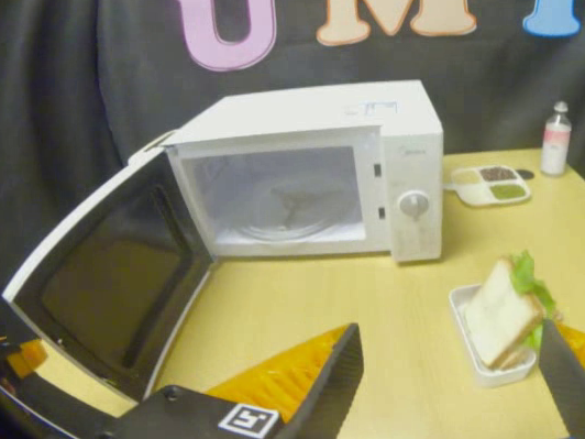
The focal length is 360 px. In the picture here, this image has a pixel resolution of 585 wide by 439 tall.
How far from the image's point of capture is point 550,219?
53.2 cm

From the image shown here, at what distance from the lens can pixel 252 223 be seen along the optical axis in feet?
2.205

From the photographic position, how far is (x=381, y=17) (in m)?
0.638

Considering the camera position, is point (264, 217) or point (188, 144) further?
point (264, 217)

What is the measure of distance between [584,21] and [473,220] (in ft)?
2.129

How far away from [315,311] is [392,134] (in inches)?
12.28

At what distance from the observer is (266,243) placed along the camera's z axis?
62.5 cm

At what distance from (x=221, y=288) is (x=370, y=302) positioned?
0.870 ft

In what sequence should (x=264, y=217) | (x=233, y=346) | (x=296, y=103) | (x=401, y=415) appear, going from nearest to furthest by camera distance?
(x=401, y=415) < (x=233, y=346) < (x=296, y=103) < (x=264, y=217)

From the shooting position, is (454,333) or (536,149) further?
(536,149)

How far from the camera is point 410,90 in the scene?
0.579m

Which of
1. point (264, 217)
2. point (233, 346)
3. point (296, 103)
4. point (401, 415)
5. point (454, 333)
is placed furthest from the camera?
point (264, 217)

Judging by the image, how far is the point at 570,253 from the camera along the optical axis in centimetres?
44.8

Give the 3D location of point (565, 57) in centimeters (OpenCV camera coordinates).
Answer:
(62.8, -45.8, 56.9)

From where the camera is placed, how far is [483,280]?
1.552 ft

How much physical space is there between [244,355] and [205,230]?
258mm

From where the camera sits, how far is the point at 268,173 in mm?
808

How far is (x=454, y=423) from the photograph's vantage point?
1.003 ft

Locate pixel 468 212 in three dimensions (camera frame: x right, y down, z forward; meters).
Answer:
(0.343, -0.011, 0.622)

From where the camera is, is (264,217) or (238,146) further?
(264,217)

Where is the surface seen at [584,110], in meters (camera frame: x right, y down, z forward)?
(0.749, -0.331, 0.641)

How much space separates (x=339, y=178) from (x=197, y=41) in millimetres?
556

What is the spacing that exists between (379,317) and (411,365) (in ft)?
0.333
